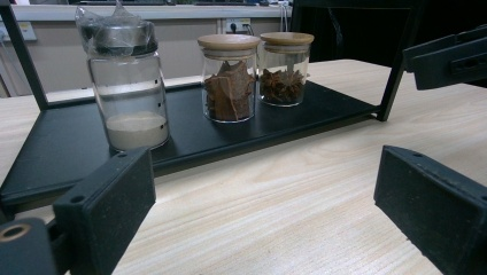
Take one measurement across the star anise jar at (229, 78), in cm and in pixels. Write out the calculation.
True size ~ 5.8 cm
Edges: (202, 78), (255, 78)
Apparent size = 255 - 202 = 53 px
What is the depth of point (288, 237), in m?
0.16
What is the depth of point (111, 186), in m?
0.07
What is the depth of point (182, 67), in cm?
162.6
